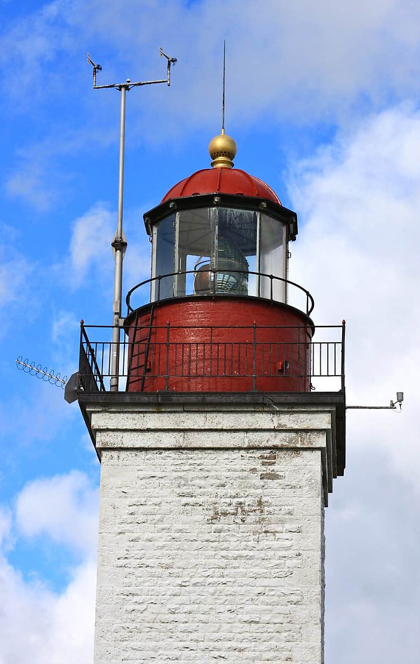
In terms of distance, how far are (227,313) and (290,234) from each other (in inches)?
84.9

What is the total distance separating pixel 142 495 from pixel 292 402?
7.25 ft

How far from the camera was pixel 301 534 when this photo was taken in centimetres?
2381

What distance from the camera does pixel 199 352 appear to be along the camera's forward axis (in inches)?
980

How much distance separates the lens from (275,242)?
2629 centimetres

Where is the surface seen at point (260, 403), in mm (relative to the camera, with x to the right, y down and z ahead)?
(629, 893, 24241)

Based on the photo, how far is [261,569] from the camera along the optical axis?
2367 cm

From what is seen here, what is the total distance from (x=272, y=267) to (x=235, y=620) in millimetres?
5089

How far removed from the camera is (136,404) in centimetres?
2444

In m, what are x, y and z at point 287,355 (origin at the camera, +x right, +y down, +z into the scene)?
(1.00, 0.30, 25.01)

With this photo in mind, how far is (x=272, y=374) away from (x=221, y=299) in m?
1.22

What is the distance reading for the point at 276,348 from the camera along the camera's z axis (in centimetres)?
2496

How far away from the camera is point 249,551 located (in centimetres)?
2376

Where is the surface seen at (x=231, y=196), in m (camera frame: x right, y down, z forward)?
(0.28, -1.81, 25.85)

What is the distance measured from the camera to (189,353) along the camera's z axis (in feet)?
81.7

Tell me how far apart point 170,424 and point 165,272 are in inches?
103

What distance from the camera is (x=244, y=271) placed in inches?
1009

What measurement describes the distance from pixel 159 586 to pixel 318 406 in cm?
299
